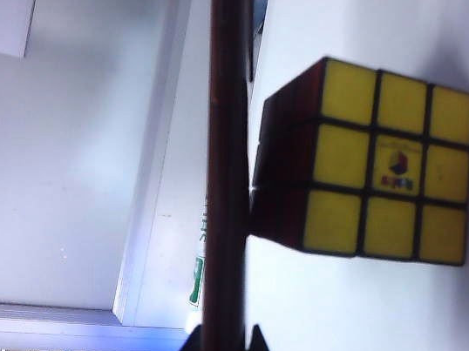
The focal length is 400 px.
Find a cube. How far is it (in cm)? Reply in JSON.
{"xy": [363, 154], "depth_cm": 11.8}
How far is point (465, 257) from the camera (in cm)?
13.0
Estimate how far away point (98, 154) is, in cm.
61.0
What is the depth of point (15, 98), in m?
0.574
